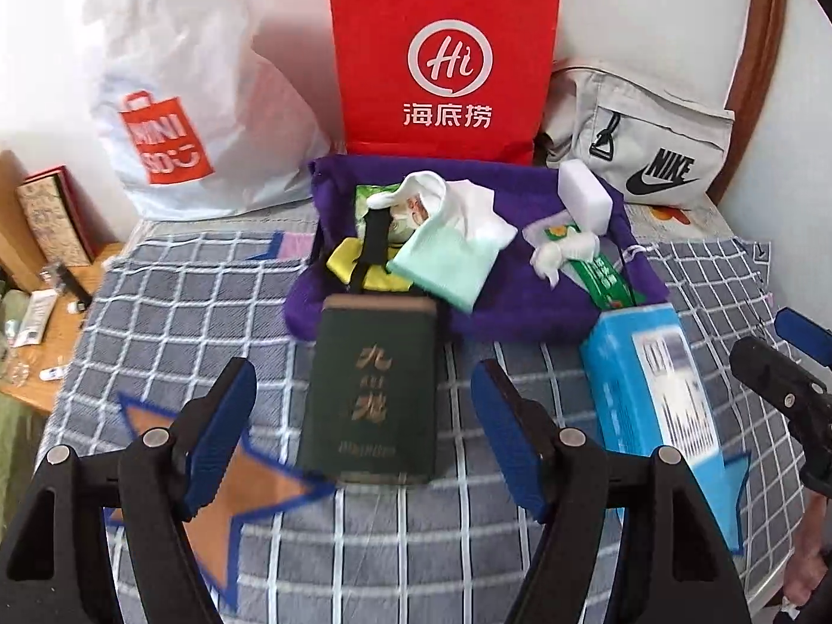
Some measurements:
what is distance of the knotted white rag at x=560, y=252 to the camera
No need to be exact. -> 31 cm.
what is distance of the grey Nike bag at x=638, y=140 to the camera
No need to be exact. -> 34 cm.
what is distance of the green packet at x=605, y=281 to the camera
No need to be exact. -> 30 cm.
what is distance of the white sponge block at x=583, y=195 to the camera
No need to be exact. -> 32 cm.
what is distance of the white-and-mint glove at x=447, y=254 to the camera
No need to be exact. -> 27 cm.
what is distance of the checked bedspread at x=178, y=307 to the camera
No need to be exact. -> 32 cm.
